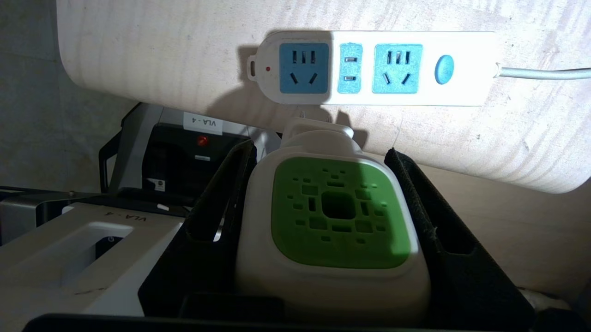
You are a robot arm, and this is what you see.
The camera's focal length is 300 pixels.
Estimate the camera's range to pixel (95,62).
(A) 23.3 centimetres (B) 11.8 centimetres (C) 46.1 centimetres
A
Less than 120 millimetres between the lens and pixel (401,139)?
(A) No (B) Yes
A
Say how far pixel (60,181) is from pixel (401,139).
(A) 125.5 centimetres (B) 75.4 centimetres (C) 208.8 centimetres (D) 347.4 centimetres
A
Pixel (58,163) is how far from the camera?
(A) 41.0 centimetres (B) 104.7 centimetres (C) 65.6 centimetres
B
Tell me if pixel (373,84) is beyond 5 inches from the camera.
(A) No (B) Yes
B
